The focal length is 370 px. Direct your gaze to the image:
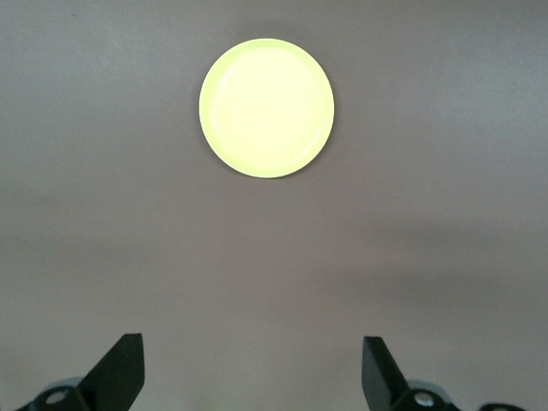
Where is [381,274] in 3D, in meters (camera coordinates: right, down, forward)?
(0.167, 0.107, 0.573)

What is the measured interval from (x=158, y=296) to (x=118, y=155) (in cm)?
22.8

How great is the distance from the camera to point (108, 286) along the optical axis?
598 millimetres

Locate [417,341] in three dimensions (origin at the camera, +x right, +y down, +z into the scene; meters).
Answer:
(0.232, 0.219, 0.593)

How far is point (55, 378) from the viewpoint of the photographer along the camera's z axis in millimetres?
638

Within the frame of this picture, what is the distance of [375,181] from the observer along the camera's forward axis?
54.5cm

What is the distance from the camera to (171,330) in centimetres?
60.9

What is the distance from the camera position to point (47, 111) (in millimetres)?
546

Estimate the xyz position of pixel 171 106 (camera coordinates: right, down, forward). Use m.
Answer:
(-0.146, -0.141, 0.537)

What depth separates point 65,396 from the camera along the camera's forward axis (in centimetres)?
10.8

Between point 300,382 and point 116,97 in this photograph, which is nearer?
point 116,97

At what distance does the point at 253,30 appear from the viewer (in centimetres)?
51.1

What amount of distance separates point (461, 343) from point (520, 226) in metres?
0.21

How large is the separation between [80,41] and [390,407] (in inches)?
23.26

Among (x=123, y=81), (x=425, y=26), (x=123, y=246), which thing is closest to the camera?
(x=425, y=26)

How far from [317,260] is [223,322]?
0.600ft

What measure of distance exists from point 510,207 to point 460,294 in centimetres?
15.2

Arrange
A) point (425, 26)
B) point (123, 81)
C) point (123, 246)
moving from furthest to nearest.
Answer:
point (123, 246) > point (123, 81) > point (425, 26)

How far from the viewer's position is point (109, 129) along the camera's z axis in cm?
54.8

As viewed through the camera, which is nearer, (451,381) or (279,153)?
(279,153)

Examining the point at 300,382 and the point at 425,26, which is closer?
the point at 425,26

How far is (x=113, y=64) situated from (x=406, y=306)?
0.57 m

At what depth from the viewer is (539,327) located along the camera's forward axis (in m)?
0.58
